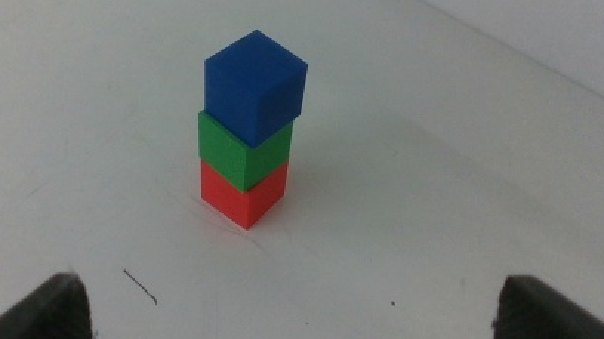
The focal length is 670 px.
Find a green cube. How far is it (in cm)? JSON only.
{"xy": [242, 163], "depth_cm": 48.1}
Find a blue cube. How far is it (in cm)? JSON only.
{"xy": [255, 74], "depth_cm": 43.5}
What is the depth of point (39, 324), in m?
0.09
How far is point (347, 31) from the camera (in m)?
0.70
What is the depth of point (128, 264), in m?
0.52
